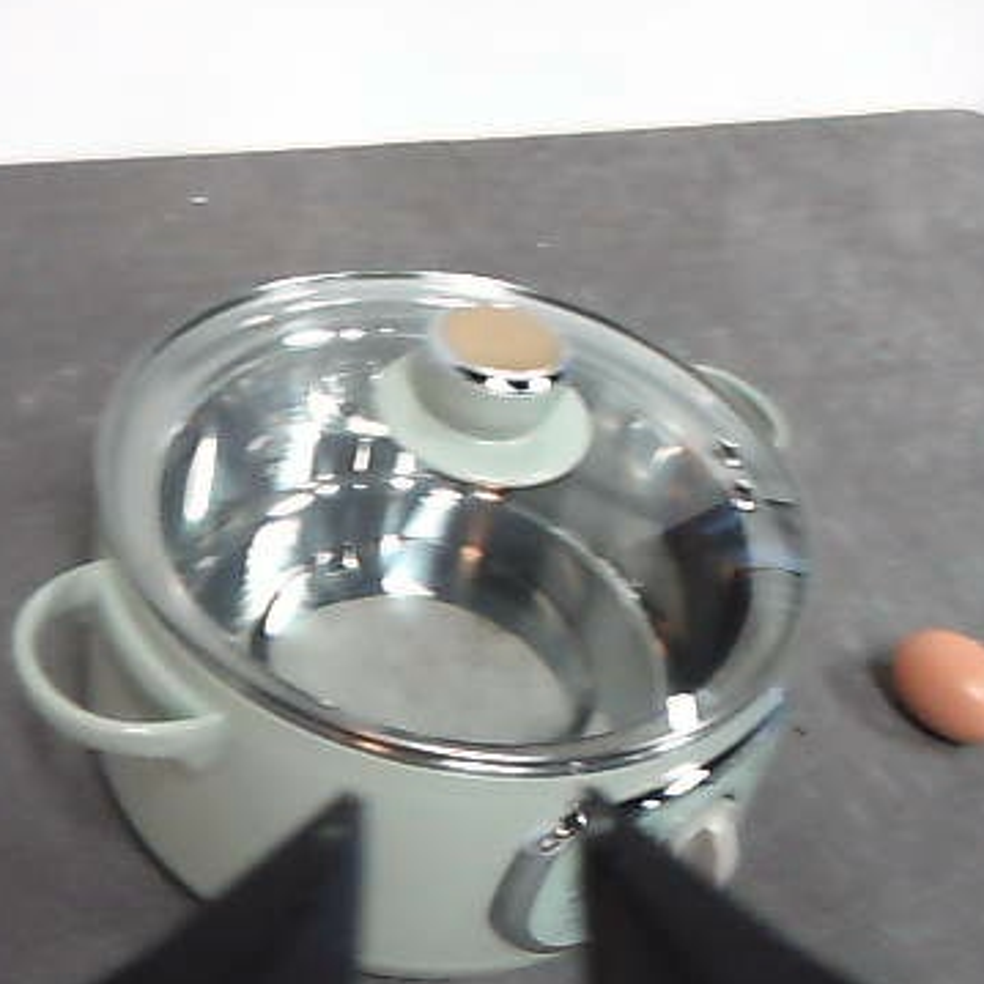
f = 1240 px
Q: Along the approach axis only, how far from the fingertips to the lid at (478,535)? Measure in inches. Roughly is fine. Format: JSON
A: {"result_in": 15}
